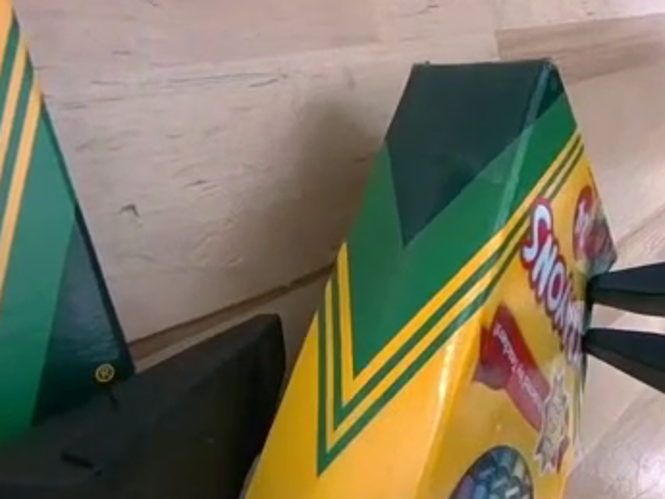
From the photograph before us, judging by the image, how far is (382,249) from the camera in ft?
0.30

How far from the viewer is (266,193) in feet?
0.39

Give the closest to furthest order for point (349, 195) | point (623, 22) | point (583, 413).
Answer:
1. point (349, 195)
2. point (583, 413)
3. point (623, 22)

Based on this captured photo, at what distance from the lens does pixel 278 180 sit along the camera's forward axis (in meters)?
0.12

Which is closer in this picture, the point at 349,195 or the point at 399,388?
the point at 399,388

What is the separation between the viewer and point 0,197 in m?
0.08

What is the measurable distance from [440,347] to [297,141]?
2.21 inches

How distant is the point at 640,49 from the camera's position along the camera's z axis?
217 millimetres

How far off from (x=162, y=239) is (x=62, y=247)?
0.065 ft

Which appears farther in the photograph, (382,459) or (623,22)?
(623,22)

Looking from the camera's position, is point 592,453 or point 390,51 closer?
point 390,51

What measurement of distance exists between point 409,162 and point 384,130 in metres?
0.04

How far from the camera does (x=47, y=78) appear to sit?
96mm

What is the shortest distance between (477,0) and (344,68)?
52mm

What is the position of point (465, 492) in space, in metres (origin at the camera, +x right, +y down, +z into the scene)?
(0.019, 0.034, 0.088)

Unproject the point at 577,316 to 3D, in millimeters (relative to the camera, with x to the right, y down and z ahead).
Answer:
(53, 15, 129)

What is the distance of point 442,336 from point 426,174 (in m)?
0.03

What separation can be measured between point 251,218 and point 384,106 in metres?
0.04

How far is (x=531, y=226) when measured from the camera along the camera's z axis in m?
0.10

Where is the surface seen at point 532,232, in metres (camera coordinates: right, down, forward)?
(0.033, -0.003, 0.099)

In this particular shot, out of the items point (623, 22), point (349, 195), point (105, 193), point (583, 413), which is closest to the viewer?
point (105, 193)

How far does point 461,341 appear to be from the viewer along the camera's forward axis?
0.273 ft

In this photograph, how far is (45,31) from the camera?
0.10 meters
